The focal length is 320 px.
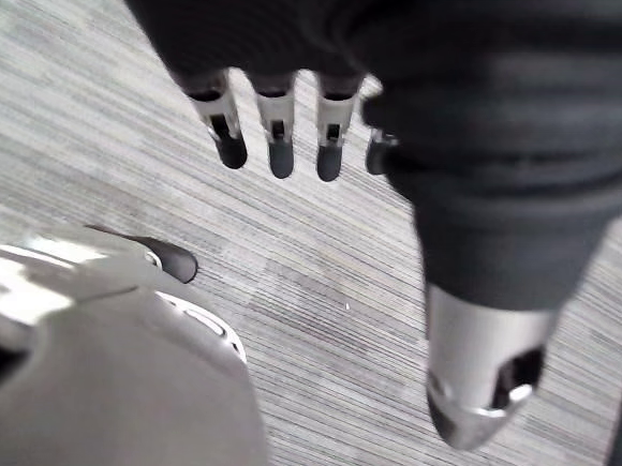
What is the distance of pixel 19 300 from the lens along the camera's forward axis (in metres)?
0.114

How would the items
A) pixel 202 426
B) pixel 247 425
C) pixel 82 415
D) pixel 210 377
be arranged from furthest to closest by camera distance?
pixel 247 425 → pixel 210 377 → pixel 202 426 → pixel 82 415

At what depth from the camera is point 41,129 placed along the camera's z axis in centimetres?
50.7

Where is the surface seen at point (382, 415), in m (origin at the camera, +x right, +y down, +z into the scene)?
(0.128, 0.327, 0.566)

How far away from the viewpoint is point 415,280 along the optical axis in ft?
2.072

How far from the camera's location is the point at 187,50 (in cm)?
9.4

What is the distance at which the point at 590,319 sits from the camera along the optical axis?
731mm

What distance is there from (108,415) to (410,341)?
58.4 centimetres

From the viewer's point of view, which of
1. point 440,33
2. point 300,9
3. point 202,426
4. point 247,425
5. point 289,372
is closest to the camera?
point 440,33

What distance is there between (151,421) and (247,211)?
0.472 meters

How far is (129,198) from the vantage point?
0.522 m

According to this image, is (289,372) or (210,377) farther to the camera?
(289,372)

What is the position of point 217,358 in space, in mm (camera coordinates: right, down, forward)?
(-56, 75, 194)

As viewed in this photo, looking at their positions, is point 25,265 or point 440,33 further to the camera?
point 25,265

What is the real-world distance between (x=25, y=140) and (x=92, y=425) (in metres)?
0.575

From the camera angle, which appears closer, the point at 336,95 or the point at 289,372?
the point at 336,95

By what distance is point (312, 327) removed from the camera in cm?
56.4

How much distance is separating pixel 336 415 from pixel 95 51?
2.352ft

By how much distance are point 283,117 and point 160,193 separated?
0.439 meters

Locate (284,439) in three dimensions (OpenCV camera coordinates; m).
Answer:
(-0.043, 0.340, 0.520)

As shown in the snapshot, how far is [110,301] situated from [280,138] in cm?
11.4

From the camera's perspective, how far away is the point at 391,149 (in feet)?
0.236

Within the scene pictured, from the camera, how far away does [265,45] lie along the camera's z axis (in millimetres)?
87
